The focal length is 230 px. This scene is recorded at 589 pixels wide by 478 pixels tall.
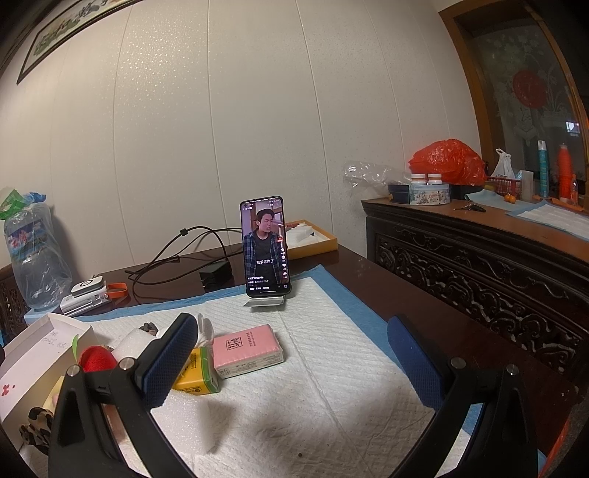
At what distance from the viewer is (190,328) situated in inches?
3.78

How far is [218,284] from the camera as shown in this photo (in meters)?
0.435

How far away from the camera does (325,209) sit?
2.740ft

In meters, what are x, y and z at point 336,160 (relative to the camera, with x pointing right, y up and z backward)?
(0.166, 0.330, -0.796)

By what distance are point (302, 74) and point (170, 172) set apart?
0.607 metres

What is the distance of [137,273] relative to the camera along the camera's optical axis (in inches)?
22.86

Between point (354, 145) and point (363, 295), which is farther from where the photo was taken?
point (354, 145)

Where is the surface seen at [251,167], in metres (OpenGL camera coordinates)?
(-0.138, 0.277, -0.735)

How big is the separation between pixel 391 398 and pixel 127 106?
104.3cm

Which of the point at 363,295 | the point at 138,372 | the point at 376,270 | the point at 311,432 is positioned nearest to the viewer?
the point at 138,372

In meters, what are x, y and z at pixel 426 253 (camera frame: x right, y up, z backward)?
(0.389, -0.013, -0.579)

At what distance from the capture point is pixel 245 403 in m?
0.174

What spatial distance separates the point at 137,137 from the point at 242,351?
2.657 feet

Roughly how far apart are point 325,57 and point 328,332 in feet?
3.190

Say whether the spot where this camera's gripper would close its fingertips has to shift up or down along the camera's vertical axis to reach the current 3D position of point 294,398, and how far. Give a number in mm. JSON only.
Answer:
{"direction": "down", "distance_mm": 102}

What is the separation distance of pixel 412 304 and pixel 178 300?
401 millimetres

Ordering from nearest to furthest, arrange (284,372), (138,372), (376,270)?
(138,372) < (284,372) < (376,270)

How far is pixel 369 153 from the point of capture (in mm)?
817

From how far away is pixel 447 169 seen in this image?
0.710 meters

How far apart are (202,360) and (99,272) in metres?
0.835

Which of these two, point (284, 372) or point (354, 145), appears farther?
point (354, 145)

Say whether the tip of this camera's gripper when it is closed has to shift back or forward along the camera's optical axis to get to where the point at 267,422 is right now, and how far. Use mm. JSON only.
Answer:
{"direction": "forward", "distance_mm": 22}

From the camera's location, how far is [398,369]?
7.30 inches

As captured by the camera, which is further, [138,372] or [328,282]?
[328,282]

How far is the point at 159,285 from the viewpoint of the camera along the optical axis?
485 millimetres

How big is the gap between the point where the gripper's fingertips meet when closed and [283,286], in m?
0.226

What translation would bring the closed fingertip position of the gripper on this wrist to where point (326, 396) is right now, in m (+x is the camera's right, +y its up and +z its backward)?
(0.030, -0.098, -0.044)
